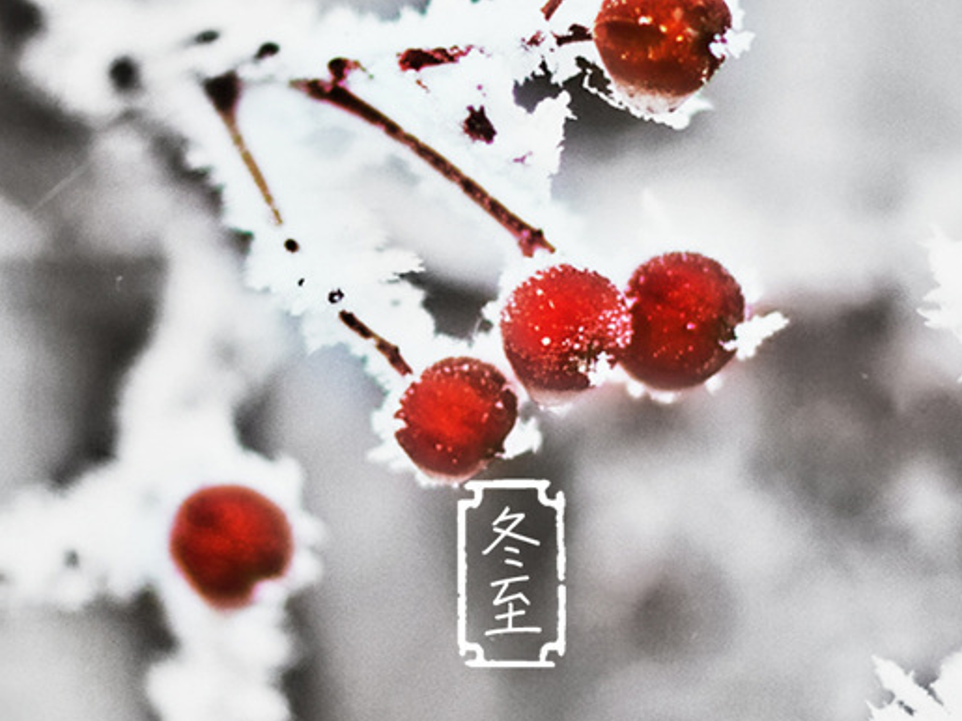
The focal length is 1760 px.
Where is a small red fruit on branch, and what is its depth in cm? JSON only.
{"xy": [662, 34], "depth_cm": 11.5}
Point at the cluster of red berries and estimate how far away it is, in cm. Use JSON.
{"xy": [576, 353], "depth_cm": 11.3}
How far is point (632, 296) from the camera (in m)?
0.115
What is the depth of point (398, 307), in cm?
11.6
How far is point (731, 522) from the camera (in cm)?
11.5
